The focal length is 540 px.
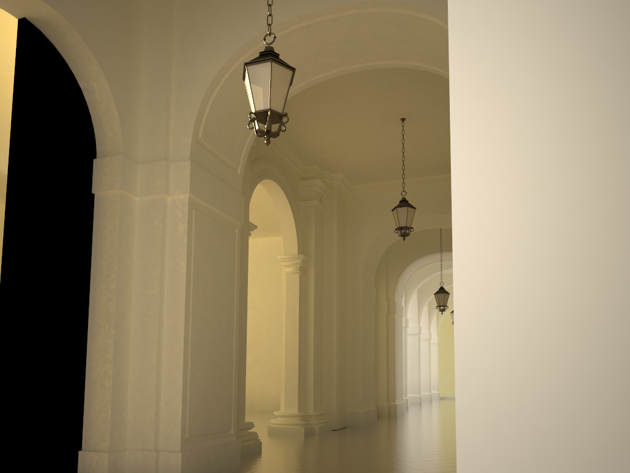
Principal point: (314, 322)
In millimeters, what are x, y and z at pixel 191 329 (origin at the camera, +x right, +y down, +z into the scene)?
(-1535, 83, 6705)

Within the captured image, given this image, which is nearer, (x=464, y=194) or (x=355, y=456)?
(x=464, y=194)

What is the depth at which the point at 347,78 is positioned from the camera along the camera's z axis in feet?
31.4

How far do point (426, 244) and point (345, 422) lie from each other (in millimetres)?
7612

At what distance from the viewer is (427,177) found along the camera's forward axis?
1418cm

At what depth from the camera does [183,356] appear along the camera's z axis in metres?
6.52

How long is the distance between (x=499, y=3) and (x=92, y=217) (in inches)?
252

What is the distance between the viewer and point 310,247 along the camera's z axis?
13.4 metres

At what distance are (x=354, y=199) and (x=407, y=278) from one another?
5.68 metres

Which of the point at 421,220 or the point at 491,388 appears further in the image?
the point at 421,220

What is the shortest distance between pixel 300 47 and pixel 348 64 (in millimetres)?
794

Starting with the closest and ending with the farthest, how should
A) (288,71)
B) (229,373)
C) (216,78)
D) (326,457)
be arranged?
(288,71) < (216,78) < (229,373) < (326,457)

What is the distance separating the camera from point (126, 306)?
6.62 m

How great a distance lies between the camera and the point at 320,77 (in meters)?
7.71

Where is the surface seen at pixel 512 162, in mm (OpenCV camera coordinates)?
(393, -317, 1071)

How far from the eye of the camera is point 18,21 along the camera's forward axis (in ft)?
19.1

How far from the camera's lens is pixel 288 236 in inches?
514

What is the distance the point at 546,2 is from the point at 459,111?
265mm

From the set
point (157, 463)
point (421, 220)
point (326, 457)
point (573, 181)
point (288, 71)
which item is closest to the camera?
point (573, 181)

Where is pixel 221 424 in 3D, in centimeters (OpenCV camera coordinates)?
(-127, 139, 734)

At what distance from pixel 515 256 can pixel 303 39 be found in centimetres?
679

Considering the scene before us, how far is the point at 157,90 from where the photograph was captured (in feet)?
22.7

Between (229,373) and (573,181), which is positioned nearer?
(573,181)
